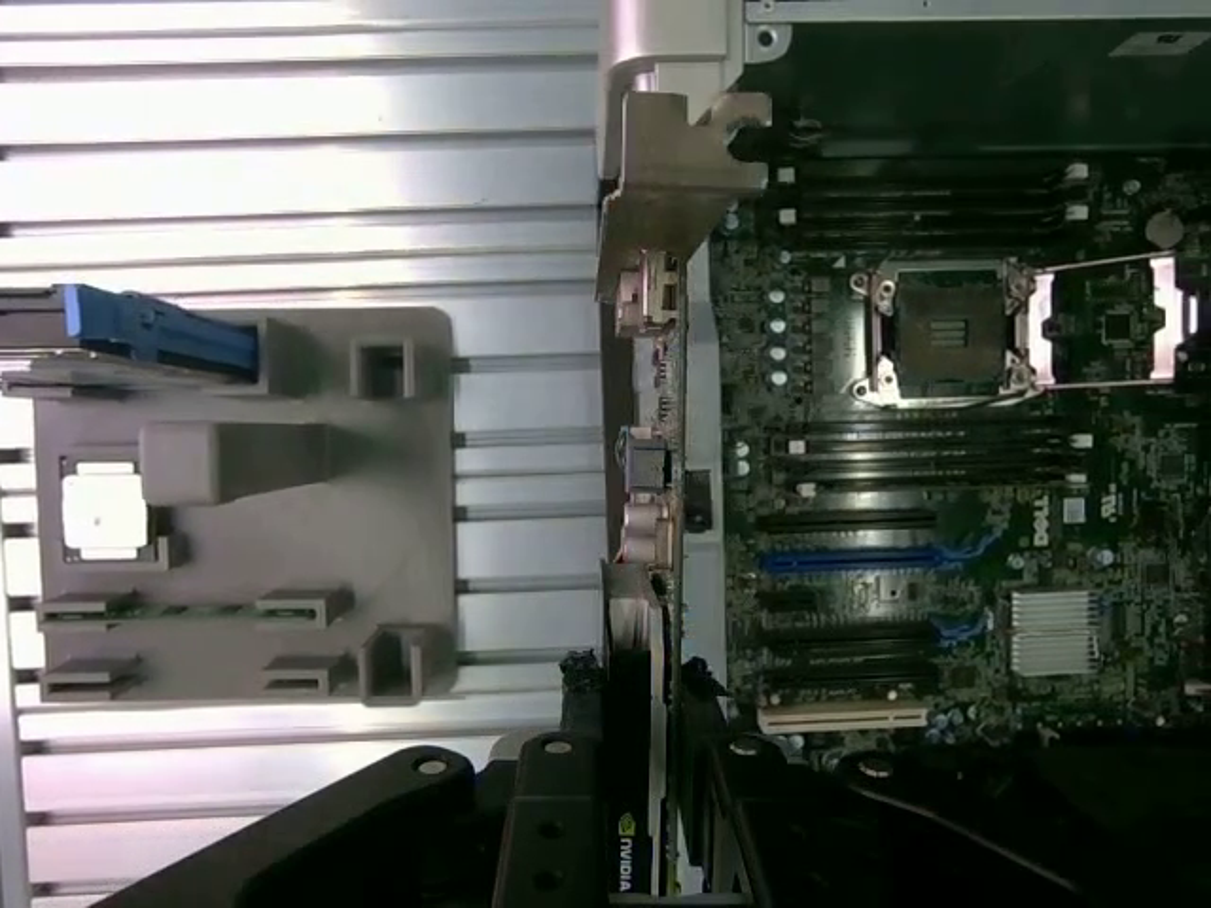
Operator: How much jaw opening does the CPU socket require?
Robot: 82mm
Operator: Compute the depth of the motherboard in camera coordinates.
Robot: 384mm
